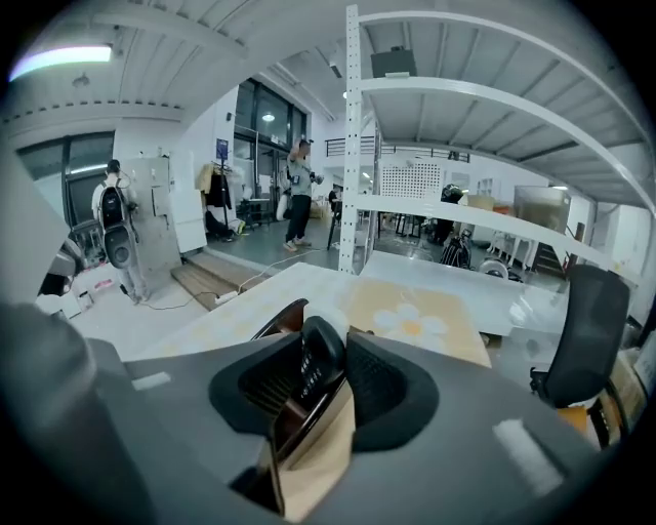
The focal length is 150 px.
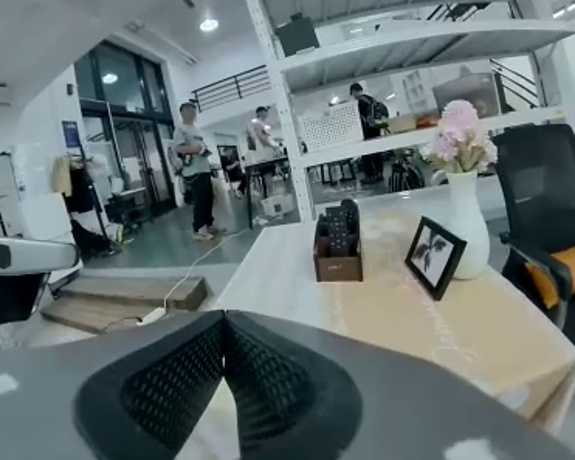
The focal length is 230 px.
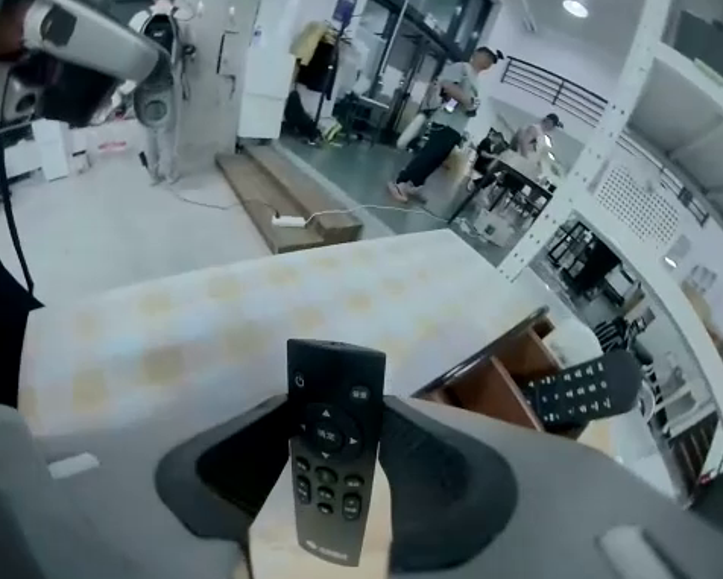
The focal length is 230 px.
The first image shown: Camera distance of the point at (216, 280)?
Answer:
166.9cm.
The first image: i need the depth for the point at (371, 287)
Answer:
46.2cm.
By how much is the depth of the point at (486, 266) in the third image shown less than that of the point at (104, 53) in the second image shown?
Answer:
254.2cm.
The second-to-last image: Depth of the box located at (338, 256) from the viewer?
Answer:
53.9cm.
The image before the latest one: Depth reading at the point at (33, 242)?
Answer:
12.1cm.
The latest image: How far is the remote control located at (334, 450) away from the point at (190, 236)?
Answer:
163.7cm.
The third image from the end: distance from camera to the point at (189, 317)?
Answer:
115.7cm.
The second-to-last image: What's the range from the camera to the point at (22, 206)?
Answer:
147.7cm.
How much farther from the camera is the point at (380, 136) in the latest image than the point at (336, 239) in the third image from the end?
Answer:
105.6cm.
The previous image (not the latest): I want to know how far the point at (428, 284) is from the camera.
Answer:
43.9cm.
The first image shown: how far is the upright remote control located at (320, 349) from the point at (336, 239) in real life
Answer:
262.0cm.
